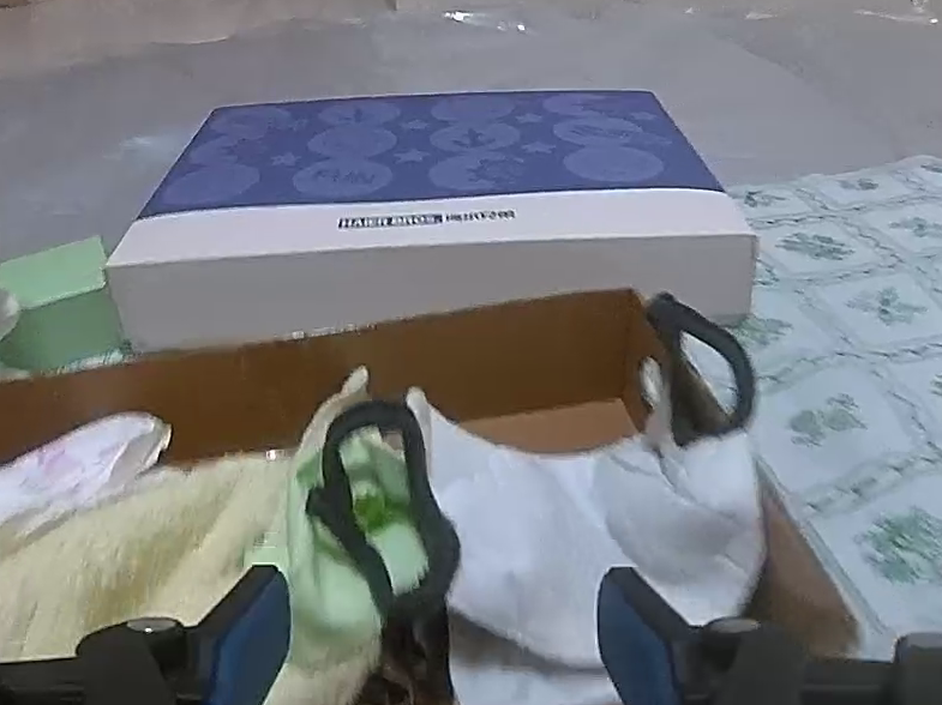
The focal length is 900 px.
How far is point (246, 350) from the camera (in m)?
0.389
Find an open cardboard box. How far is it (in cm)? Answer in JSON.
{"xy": [276, 356], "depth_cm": 39.3}
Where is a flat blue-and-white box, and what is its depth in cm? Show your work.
Location: (445, 206)
Edge pixels: (128, 230), (733, 201)
Apparent size = √((733 - 128)² + (230 - 201)²) = 606 px
Physical size ≈ 35.3 cm
Depth = focal length × physical size / apparent size = 900 × 35.3 / 606 = 52.4 cm
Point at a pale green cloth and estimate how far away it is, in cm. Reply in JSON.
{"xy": [337, 554], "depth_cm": 28.4}
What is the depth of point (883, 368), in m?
0.440
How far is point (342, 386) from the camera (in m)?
0.408
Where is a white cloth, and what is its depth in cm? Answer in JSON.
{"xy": [588, 518], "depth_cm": 33.7}
